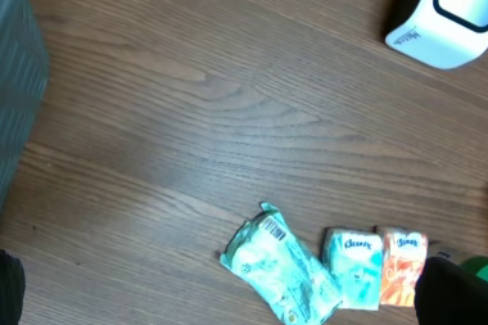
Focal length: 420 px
(1) How much does the wrist need to advance for the fingertips to be even with the teal packet at (281, 271)? A rough figure will do.
Solution: roughly 23 centimetres
(2) lateral offset of the teal packet at (281, 271) from the gripper fingers? A rough figure will do.
Solution: right 6 centimetres
